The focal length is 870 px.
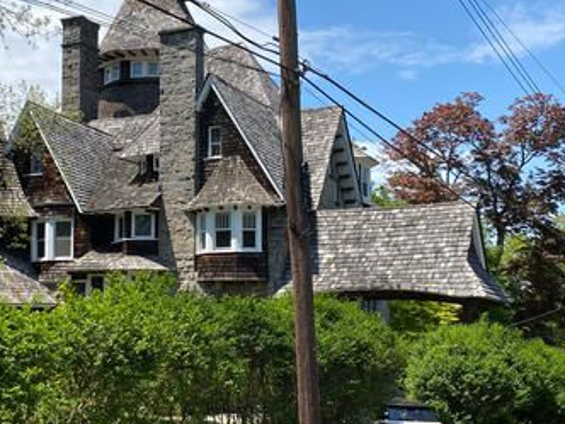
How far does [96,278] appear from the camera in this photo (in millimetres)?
33740

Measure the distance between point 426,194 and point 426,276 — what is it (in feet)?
86.8

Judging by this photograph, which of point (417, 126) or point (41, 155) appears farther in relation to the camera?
point (417, 126)

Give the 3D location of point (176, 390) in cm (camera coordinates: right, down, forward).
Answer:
(-133, 224, 1070)

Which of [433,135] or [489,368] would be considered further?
[433,135]

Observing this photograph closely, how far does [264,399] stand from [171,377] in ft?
10.2

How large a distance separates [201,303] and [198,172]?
2144 cm

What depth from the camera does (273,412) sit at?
1361cm

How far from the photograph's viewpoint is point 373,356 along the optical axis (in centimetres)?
1606

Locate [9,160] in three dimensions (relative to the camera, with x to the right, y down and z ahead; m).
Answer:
(-11.04, -2.09, 34.09)

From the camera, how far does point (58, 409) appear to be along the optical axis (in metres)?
8.60

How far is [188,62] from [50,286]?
411 inches

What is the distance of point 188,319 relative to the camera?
11.1 m

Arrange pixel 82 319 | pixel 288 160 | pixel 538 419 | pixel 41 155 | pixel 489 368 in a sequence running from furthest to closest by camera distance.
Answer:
pixel 41 155 → pixel 538 419 → pixel 489 368 → pixel 288 160 → pixel 82 319

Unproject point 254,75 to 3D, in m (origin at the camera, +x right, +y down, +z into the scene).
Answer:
(-1.31, -6.10, 39.17)

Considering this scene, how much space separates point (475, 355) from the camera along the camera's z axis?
24123mm

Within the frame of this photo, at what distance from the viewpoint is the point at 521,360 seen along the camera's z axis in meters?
25.7

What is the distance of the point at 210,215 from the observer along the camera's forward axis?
32.3 m

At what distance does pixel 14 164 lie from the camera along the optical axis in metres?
35.1

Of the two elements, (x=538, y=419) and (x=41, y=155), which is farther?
(x=41, y=155)

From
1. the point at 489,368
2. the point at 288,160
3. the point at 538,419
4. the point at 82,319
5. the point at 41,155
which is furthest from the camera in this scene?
the point at 41,155

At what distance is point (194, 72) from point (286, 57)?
22.9m

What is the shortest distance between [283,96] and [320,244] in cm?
2013
